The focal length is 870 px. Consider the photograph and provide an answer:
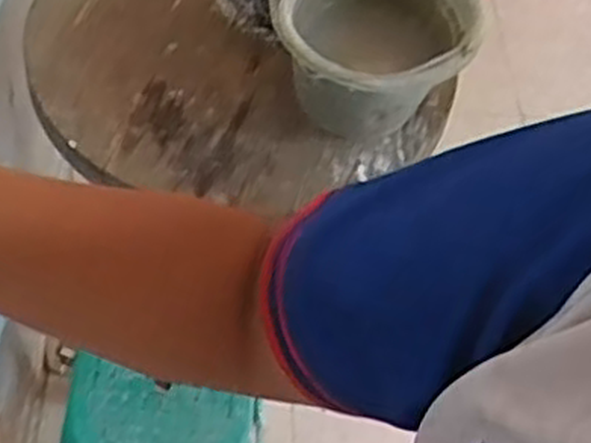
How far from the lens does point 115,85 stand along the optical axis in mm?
1116

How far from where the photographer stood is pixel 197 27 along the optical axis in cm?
119.2

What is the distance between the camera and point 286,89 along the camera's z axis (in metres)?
1.097

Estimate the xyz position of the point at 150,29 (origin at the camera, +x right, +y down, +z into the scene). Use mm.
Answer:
(-201, -266, 1183)

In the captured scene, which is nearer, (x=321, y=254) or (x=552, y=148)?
(x=552, y=148)

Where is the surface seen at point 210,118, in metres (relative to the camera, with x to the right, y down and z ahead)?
(-0.109, -0.132, 1.103)

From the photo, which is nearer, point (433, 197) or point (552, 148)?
point (552, 148)

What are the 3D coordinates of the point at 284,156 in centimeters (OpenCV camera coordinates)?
(-1.4, -8.2, 109.4)

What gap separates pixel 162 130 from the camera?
3.501 ft

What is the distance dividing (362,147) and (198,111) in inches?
8.62

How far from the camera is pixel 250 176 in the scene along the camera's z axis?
1.065 metres

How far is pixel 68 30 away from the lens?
1117 millimetres

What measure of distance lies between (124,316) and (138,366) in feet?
0.110

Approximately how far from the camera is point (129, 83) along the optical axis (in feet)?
3.693

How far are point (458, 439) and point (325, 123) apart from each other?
809mm

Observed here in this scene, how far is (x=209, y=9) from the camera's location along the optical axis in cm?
120.6

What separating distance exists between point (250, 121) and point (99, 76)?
207 mm

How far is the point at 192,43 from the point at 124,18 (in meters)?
0.099

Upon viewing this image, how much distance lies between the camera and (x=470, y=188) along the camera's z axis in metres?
0.352

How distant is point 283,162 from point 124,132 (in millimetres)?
205
